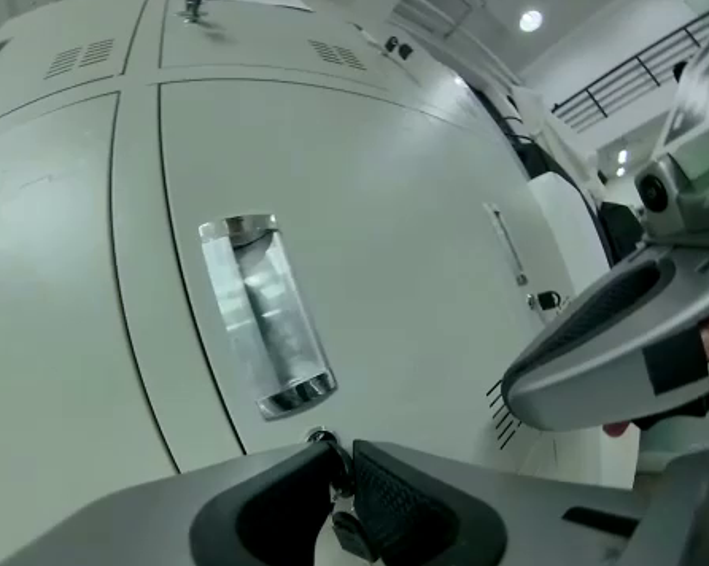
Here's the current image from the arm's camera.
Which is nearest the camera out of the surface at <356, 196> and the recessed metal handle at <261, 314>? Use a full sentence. Measured from the camera, the closer of the surface at <356, 196> and the recessed metal handle at <261, 314> is the recessed metal handle at <261, 314>.
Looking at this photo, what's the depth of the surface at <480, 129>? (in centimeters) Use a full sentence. Measured from the camera, the surface at <480, 129> is 42.3 centimetres away.
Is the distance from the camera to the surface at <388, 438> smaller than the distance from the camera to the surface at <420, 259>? Yes
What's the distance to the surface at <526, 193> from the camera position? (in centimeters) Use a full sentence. The camera is separated from the surface at <526, 193> by 42.4 centimetres.
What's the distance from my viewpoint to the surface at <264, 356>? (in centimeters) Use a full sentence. The z-distance from the camera to the surface at <264, 356> is 10.7 centimetres.
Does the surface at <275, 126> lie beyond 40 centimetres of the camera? No
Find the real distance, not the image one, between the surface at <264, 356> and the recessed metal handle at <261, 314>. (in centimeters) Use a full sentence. The recessed metal handle at <261, 314> lies at a distance from the surface at <264, 356> of about 2.2 centimetres.
